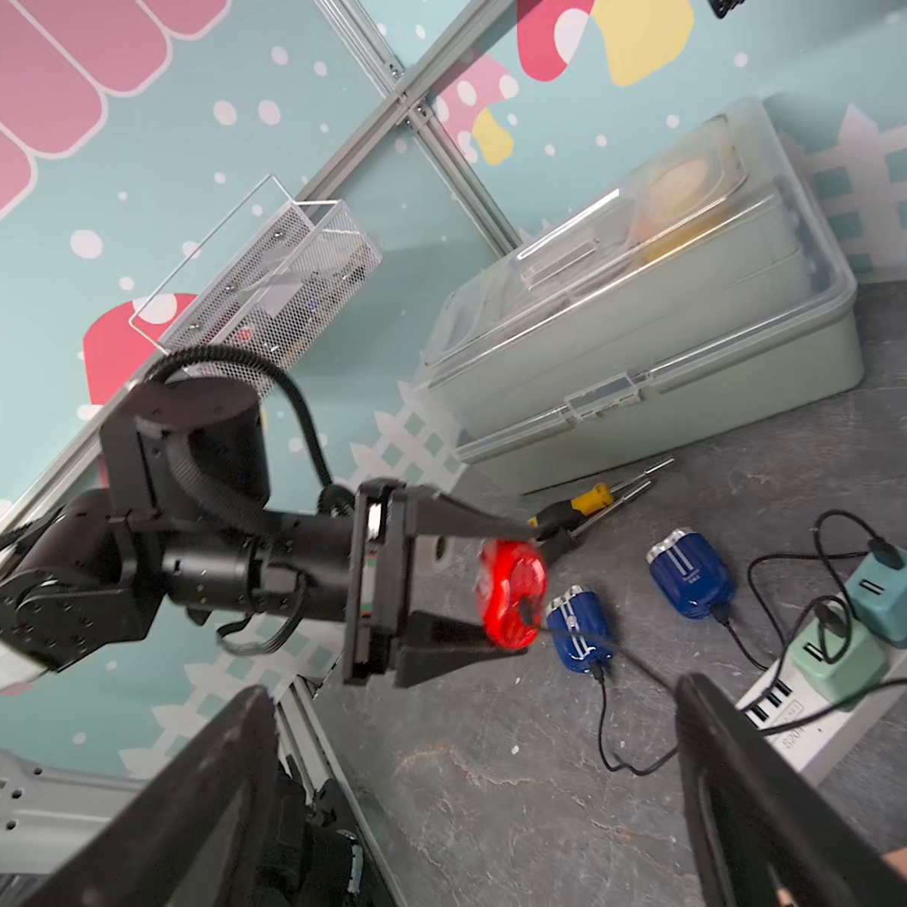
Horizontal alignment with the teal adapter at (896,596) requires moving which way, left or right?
right
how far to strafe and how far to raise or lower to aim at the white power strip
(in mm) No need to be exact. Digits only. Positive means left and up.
-210, -207
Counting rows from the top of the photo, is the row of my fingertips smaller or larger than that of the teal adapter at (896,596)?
larger
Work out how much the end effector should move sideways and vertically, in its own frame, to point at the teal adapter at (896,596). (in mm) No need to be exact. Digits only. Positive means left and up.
-242, -116
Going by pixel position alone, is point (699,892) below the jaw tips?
yes
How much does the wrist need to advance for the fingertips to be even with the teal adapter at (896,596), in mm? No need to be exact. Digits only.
161
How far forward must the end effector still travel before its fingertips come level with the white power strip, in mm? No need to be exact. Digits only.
138
